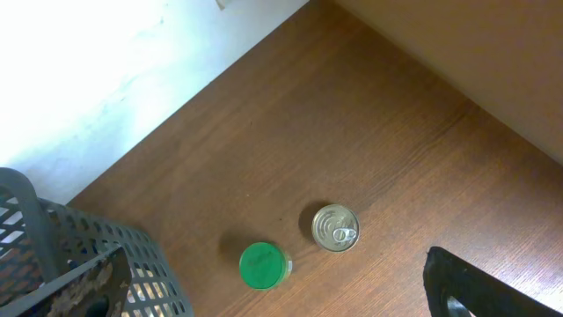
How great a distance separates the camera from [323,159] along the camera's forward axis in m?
0.530

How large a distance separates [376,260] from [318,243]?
0.098 metres

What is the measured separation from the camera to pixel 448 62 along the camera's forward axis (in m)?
0.491

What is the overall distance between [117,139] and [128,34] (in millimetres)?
229

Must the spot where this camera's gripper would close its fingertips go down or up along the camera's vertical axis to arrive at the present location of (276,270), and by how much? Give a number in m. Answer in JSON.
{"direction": "down", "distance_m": 0.127}

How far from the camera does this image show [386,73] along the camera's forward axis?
55.8 centimetres

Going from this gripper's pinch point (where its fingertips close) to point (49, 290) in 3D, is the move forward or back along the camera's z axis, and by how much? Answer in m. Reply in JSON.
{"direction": "back", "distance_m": 0.030}

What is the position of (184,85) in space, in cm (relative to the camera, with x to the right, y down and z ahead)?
(-20.0, -15.1, 60.3)

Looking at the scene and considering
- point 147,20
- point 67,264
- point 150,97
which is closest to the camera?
point 67,264

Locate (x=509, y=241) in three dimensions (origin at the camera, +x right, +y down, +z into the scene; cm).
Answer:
(34.9, 12.7, 42.7)

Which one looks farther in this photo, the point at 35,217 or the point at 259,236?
the point at 259,236

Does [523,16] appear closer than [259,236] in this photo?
Yes

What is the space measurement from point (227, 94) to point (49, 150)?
1.130ft

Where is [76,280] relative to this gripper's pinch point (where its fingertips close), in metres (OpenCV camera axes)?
(-0.051, -0.004, -0.024)

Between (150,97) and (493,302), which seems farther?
(150,97)

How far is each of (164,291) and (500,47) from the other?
61.3 centimetres

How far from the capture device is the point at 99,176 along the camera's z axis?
2.052 ft

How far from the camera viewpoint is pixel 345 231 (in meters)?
0.452

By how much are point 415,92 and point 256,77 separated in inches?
12.66

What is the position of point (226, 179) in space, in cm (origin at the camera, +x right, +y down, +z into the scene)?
(-10.2, 4.2, 55.9)

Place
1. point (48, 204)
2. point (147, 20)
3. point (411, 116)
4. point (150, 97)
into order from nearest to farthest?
1. point (48, 204)
2. point (147, 20)
3. point (411, 116)
4. point (150, 97)

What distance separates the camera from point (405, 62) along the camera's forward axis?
0.556 metres

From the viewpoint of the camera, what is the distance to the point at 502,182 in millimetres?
454

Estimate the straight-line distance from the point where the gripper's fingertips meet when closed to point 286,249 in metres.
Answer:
0.418

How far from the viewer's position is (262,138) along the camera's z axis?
570 mm

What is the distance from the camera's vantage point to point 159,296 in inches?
18.23

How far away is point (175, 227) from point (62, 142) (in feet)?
0.841
